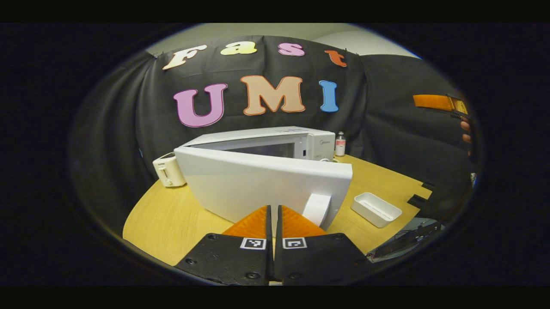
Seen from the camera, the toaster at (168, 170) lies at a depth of 17.4 inches.
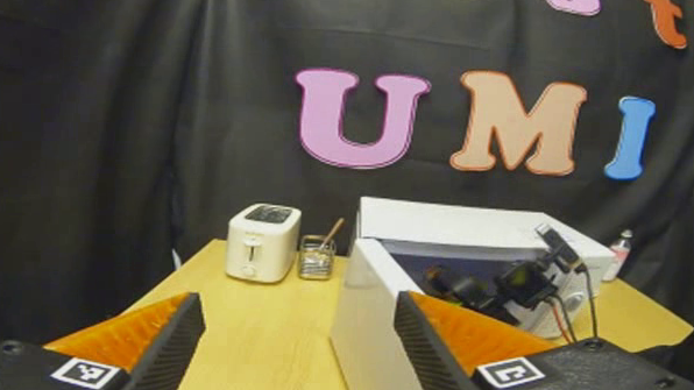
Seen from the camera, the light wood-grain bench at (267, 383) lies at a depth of 17.2 inches.
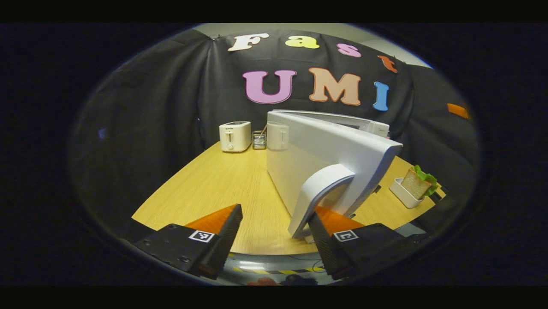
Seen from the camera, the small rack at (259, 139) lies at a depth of 29.6 inches.
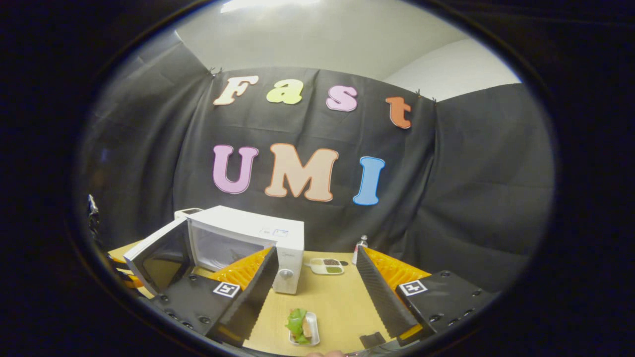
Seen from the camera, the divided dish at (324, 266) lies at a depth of 26.4 inches.
